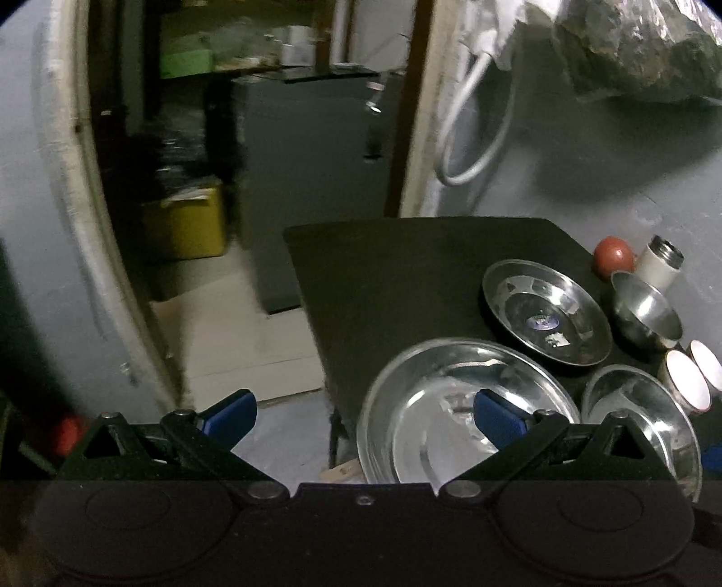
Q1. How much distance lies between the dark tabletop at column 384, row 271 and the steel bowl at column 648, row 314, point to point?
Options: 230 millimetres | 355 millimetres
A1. 355 millimetres

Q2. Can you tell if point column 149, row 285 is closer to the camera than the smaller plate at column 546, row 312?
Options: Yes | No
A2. No

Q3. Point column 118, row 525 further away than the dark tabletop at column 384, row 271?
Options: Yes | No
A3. No

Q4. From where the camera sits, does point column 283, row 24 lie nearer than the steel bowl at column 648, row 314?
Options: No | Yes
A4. No

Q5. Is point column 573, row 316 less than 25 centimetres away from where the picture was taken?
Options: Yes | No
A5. No

